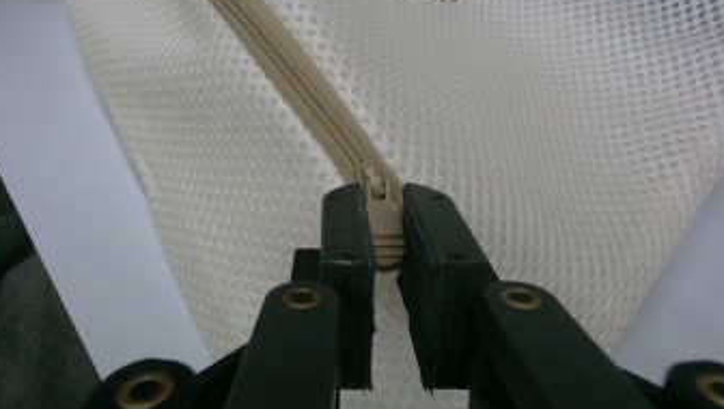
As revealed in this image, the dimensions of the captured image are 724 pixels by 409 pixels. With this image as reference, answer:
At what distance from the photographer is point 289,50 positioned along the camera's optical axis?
14.4cm

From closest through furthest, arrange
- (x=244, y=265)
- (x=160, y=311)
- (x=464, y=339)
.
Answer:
1. (x=464, y=339)
2. (x=244, y=265)
3. (x=160, y=311)

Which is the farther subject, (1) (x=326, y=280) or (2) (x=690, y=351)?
(2) (x=690, y=351)

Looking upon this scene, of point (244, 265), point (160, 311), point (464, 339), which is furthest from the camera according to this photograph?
point (160, 311)

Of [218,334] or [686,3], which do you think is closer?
[218,334]

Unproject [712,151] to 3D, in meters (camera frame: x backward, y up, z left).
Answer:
(-0.184, 0.020, -0.134)

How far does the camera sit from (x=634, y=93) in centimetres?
19.2

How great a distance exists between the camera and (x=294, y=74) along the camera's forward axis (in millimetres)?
141

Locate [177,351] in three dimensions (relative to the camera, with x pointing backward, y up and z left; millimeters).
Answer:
(-162, -52, 65)

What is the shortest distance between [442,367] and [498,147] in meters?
0.11

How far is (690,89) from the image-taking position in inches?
7.50

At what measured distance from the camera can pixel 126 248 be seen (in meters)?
0.18

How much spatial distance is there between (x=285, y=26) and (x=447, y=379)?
0.384 feet

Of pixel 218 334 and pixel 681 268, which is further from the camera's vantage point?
pixel 681 268

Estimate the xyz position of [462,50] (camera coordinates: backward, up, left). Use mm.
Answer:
(-192, 63, -41)

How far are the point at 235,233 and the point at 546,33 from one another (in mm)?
156

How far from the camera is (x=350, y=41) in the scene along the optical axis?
0.15 metres

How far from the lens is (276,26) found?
5.80 inches

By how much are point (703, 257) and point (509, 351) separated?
6.00 inches

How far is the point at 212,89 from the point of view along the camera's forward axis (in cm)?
15.7

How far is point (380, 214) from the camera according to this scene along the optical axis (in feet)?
0.35

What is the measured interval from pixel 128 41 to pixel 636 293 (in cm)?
20.8

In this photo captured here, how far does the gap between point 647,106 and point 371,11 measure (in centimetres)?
11.6
